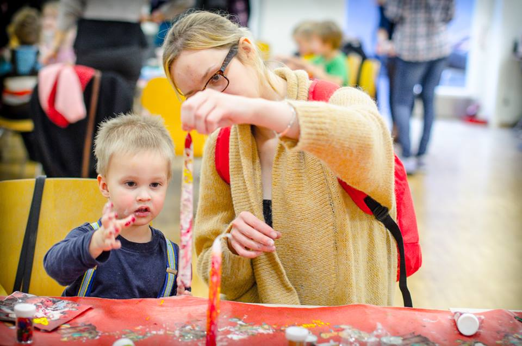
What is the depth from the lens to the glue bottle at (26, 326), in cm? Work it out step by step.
Edges: (24, 302), (24, 344)
Actual size across the line of sight: about 6.3 cm
Size in pixels = 344 - 302 = 42 px
Focal length: about 580 px
Depth = focal length * actual size / size in pixels = 580 * 6.3 / 42 = 87.0 cm
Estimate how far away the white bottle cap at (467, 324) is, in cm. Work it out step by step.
Edges: (456, 324), (479, 324)
Actual size across the line of sight: about 4.0 cm
Size in pixels = 479 - 456 = 23 px
Depth = focal length * actual size / size in pixels = 580 * 4.0 / 23 = 100.9 cm
